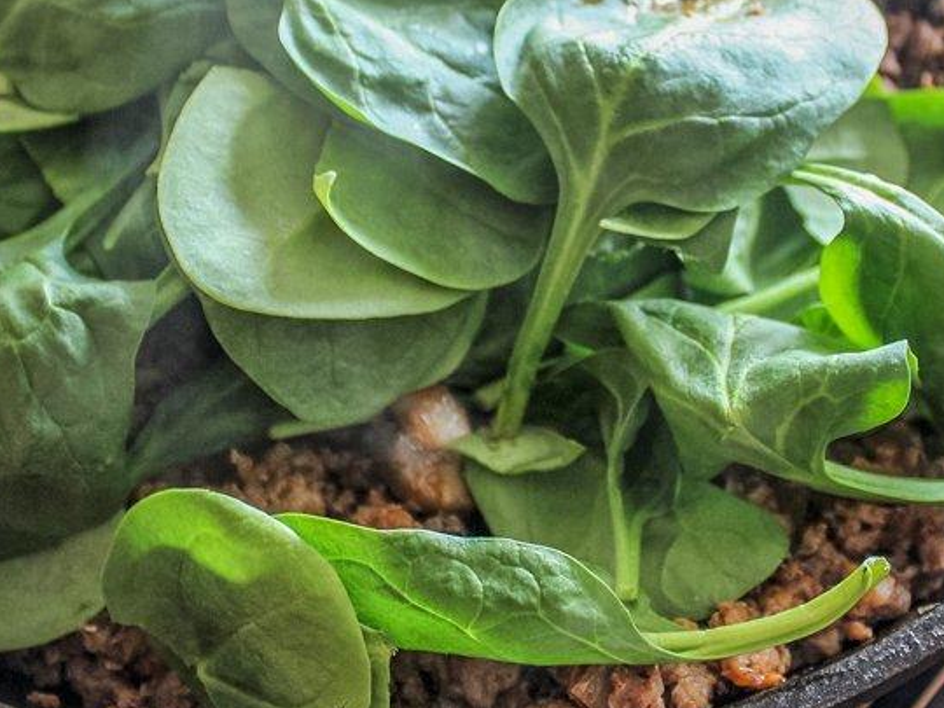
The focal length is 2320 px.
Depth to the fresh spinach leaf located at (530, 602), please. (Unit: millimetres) 341 millimetres
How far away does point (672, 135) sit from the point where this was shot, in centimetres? 36.3 centimetres
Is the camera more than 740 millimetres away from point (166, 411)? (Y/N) N
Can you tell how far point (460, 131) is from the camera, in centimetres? 37.2 centimetres
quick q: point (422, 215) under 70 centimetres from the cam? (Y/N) Y
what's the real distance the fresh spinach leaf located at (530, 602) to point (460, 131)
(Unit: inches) 3.1 inches
